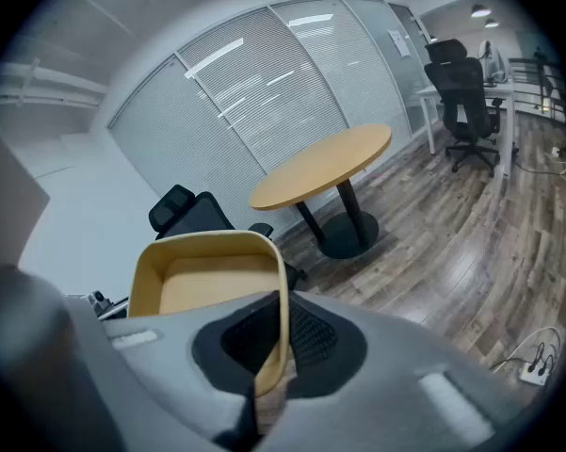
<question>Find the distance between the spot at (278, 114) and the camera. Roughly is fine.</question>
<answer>Depth: 132 centimeters.</answer>
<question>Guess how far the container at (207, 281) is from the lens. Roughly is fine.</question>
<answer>15 centimeters or so.</answer>
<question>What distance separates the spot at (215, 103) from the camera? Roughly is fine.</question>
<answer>Somewhere near 111 centimeters.</answer>
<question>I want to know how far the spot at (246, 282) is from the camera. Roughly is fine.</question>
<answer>Its depth is about 14 centimeters.</answer>
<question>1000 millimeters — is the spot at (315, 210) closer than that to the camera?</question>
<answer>no</answer>
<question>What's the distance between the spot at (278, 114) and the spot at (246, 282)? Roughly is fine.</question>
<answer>Somewhere around 175 centimeters.</answer>
